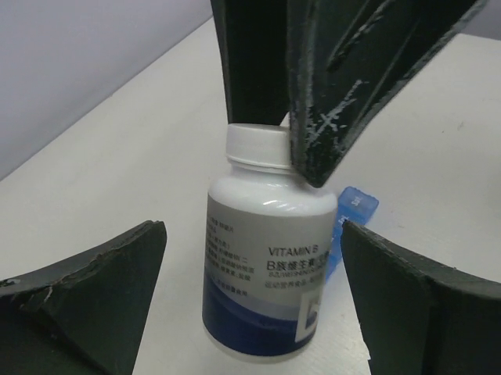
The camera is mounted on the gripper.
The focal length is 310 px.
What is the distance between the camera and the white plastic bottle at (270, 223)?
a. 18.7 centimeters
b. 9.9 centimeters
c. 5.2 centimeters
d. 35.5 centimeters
b
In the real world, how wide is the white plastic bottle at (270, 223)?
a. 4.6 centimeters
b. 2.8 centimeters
a
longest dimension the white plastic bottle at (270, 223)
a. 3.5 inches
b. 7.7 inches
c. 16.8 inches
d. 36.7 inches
a
